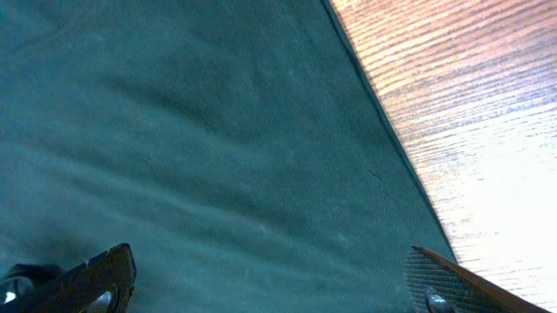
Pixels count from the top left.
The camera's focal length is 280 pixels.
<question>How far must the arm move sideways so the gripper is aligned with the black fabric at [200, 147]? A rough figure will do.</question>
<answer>2 inches to the left, more or less.</answer>
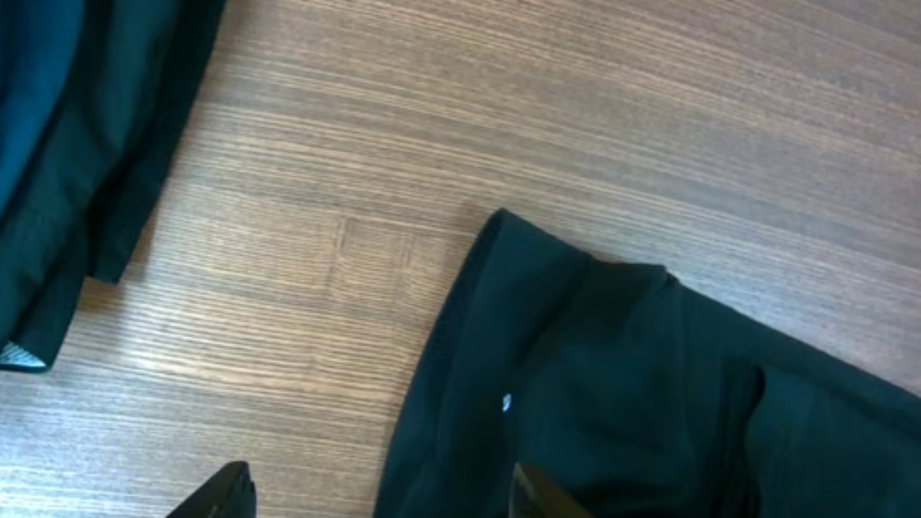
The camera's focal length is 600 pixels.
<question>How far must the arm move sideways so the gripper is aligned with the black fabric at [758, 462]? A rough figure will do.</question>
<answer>8 inches to the right, more or less.</answer>
